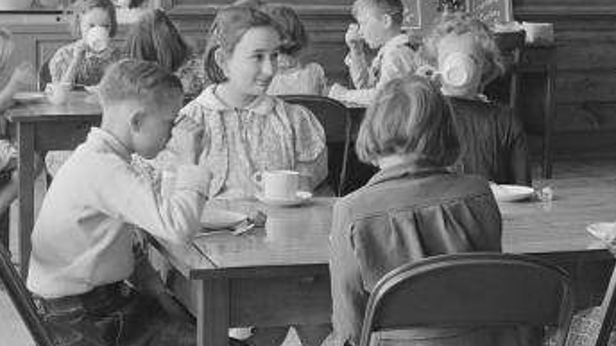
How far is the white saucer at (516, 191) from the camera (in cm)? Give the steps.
Opposite edges: (492, 192), (536, 195)
Physical span ≈ 9.6 cm
Span in the image = √((536 - 492)² + (195 - 192)²) = 44 px
Focal length ≈ 1450 px
Distance = focal length · physical span / span in the image = 1450 · 9.6 / 44 = 316.4 cm
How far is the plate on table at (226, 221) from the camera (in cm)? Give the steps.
Opposite edges: (200, 219), (246, 221)
Physical span ≈ 8.8 cm
Span in the image = √((246 - 200)² + (221 - 219)²) = 46 px
Distance = focal length · physical span / span in the image = 1450 · 8.8 / 46 = 277.4 cm
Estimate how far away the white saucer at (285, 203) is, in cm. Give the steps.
Opposite edges: (258, 200), (312, 198)
Physical span ≈ 11.3 cm
Span in the image = √((312 - 258)² + (200 - 198)²) = 54 px
Distance = focal length · physical span / span in the image = 1450 · 11.3 / 54 = 303.4 cm
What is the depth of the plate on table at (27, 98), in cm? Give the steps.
Opposite edges: (14, 98), (45, 96)
Physical span ≈ 11.0 cm
Span in the image = √((45 - 14)² + (98 - 96)²) = 31 px
Distance = focal length · physical span / span in the image = 1450 · 11.0 / 31 = 514.5 cm
